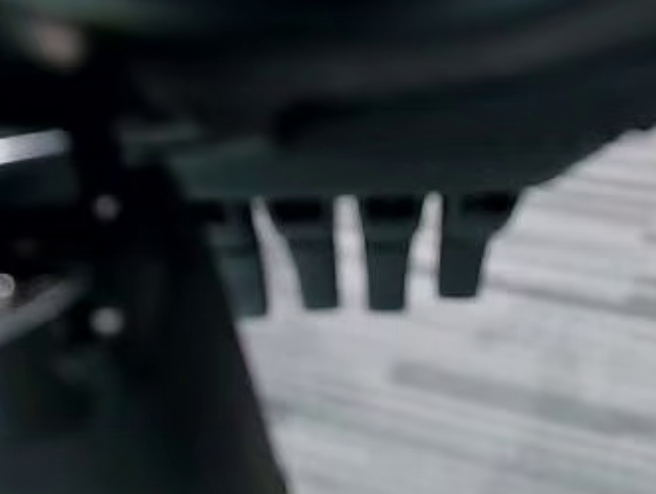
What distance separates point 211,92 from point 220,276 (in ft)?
0.076

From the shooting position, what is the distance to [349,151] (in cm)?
6.5

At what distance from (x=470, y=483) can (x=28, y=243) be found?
578 millimetres

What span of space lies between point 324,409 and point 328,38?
2.032 feet

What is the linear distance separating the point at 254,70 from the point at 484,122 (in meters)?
0.023

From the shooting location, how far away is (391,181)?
0.070 metres

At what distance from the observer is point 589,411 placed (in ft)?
1.837

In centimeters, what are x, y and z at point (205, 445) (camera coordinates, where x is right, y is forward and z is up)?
(-1.4, 6.6, -2.2)

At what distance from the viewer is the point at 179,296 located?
64 mm

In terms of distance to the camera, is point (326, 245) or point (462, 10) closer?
point (462, 10)

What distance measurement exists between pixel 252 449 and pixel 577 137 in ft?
0.172

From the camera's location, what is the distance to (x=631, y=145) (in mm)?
675

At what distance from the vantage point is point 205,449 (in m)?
0.066

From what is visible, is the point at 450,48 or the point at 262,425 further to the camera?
the point at 262,425

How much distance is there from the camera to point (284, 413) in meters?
0.650

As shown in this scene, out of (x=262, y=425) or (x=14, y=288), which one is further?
(x=262, y=425)

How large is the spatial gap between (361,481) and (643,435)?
28.0 cm

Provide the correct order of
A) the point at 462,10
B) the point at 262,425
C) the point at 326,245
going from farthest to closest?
the point at 326,245, the point at 262,425, the point at 462,10

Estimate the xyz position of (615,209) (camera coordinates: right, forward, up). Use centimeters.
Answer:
(31.9, 64.8, 4.2)

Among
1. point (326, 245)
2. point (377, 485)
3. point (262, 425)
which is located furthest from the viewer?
point (377, 485)

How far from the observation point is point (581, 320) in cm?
60.3

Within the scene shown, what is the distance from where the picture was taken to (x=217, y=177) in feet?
0.227

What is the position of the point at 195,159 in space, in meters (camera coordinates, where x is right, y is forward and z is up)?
(-0.014, 0.065, 0.009)
